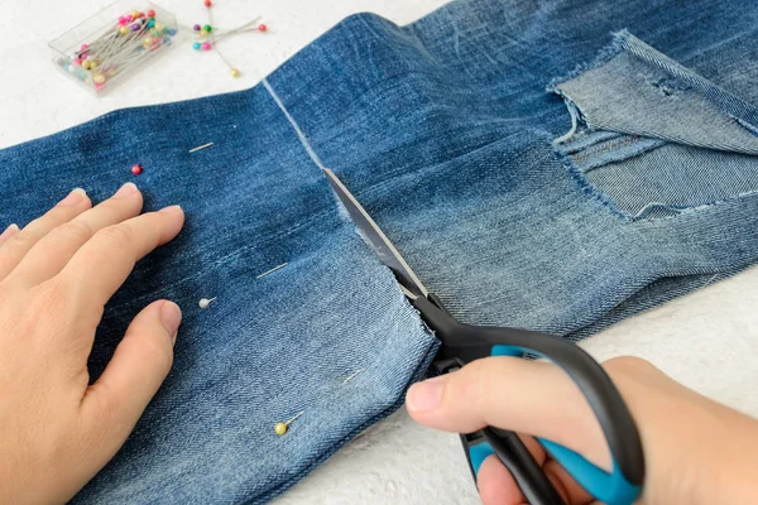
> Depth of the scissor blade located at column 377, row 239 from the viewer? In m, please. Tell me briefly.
The scissor blade located at column 377, row 239 sits about 0.446 m away.
